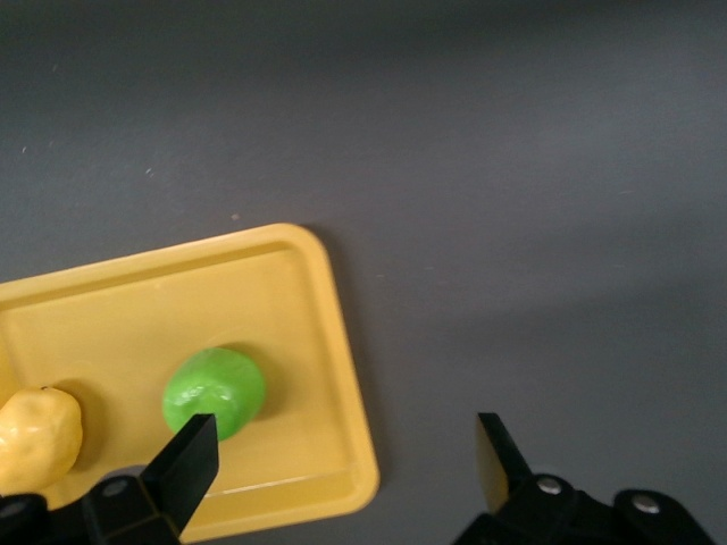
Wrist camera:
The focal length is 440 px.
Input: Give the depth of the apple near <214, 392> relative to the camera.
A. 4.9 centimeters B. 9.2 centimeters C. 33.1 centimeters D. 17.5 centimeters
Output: C
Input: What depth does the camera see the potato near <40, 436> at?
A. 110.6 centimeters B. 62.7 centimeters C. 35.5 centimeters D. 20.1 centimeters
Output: C
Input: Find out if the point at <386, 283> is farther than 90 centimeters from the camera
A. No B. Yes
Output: A
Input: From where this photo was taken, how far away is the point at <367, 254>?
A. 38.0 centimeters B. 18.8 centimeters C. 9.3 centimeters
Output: A
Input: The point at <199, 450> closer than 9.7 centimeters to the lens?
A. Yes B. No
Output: B
